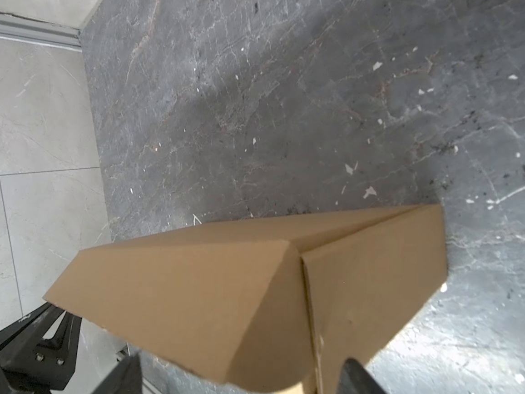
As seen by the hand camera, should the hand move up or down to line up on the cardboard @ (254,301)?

up

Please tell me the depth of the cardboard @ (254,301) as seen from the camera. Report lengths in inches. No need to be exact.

4 inches

